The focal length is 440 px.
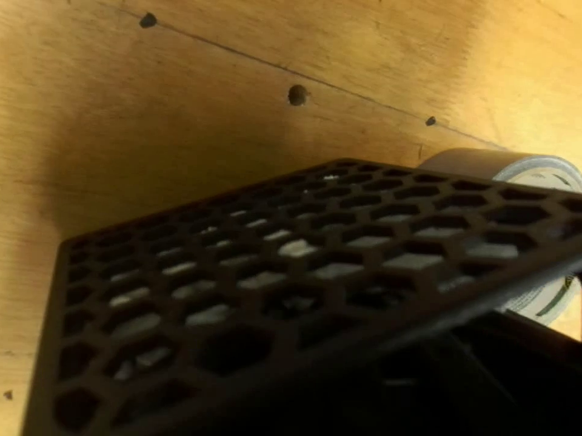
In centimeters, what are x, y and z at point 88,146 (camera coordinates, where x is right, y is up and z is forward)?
(-8.0, 2.8, 17.0)

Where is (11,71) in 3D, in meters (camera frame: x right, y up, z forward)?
(-0.100, 0.053, 0.154)

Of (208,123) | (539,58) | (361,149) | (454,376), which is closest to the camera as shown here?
(454,376)

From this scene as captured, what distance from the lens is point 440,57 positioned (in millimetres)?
227

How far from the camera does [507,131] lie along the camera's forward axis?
25.8 cm

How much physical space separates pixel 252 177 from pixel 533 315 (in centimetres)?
16.4

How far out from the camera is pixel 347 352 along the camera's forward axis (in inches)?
2.92

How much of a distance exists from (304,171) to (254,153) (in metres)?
0.024

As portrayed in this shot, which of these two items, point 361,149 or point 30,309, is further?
point 361,149

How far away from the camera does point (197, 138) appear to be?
187 millimetres

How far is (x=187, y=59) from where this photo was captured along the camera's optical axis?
178 millimetres

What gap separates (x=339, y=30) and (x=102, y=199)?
0.417 ft

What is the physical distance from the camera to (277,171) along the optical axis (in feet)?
0.675

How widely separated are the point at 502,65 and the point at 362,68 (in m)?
0.086

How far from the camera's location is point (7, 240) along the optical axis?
16.6 centimetres

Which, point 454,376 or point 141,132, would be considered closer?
point 454,376

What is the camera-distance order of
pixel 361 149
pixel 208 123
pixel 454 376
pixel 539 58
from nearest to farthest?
pixel 454 376, pixel 208 123, pixel 361 149, pixel 539 58

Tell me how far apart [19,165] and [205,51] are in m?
0.085

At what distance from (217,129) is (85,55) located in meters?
0.058

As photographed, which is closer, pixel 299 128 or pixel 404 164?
pixel 299 128

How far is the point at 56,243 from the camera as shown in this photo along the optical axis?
6.84 inches

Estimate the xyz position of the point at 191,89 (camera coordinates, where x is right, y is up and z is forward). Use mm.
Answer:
(-41, 53, 181)

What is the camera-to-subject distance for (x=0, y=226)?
0.164 meters
